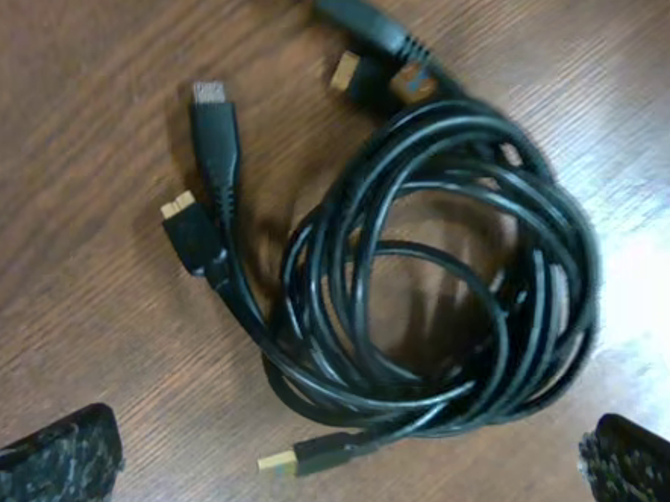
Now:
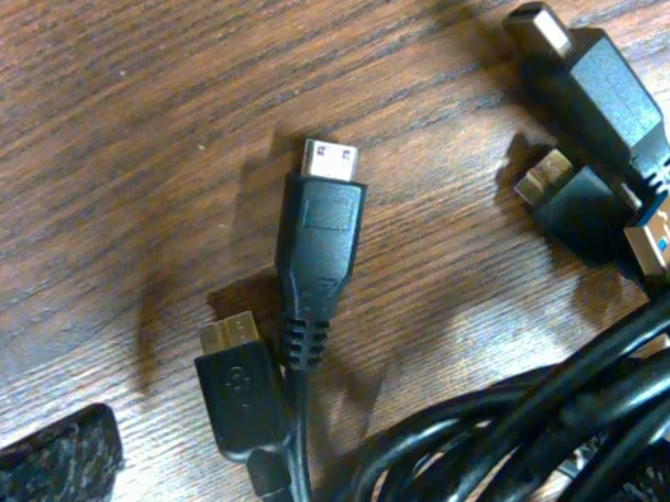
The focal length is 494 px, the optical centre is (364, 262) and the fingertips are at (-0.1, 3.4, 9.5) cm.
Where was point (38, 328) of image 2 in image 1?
[69, 227]
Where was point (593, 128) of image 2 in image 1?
[353, 28]
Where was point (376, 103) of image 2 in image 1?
[228, 49]
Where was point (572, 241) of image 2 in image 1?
[370, 103]
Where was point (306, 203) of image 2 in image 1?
[201, 119]
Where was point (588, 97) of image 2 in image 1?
[335, 13]
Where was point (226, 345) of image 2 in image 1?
[179, 210]
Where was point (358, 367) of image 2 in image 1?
[270, 214]
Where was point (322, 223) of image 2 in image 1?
[213, 128]
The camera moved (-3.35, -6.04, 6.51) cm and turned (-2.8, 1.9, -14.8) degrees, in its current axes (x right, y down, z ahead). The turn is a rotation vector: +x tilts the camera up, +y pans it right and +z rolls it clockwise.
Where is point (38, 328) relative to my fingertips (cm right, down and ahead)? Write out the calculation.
In image 1: (69, 227)
Lens distortion: small
Corrected for the turn = (69, 227) rotated by (2.8, -1.9, 14.8) degrees = (66, 123)
Disparity in y = 123 − 328 = -205 px
Pixels from centre = 123 − 262 = -139 px
Depth = (focal length × move down − pixels from centre × move ahead) / disparity = (494 × (-6.04) − (-139) × 6.51) / (-205) = (-2983.76 − (-904.89)) / (-205) = -2078.87 / (-205) = 10.1 cm
Right of the camera = (x − centre x) × depth / focal length = (38 − 364) × 10.1 / 494 = -6.7 cm
Down from the camera = (y − centre y) × depth / focal length = (328 − 262) × 10.1 / 494 = 1.3 cm
Offset = (right, down, depth) − fingertips = (-6.7, 1.3, 10.1) − (-0.1, 3.4, 9.5) = (-6.6, -2.1, 0.6) cm
Would the fingertips close on that exact spot? no
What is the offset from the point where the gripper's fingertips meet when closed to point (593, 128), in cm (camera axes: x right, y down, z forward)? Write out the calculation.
In image 1: (353, 28)
Lens distortion: small
Corrected for the turn = (353, 28) rotated by (2.8, -1.9, 14.8) degrees = (401, 1)
Disparity in x = 401 − 593 = -192 px
Pixels from centre = 401 − 364 = 37 px
Depth = (focal length × move right − pixels from centre × move ahead) / disparity = (494 × (-3.35) − 37 × 6.51) / (-192) = (-1654.9 − 240.87) / (-192) = -1895.77 / (-192) = 9.9 cm
Right of the camera = (x − centre x) × depth / focal length = (593 − 364) × 9.9 / 494 = 4.6 cm
Down from the camera = (y − centre y) × depth / focal length = (128 − 262) × 9.9 / 494 = -2.7 cm
Offset = (right, down, depth) − fingertips = (4.6, -2.7, 9.9) − (-0.1, 3.4, 9.5) = (4.7, -6.1, 0.4) cm
Would the fingertips close on that exact spot? no
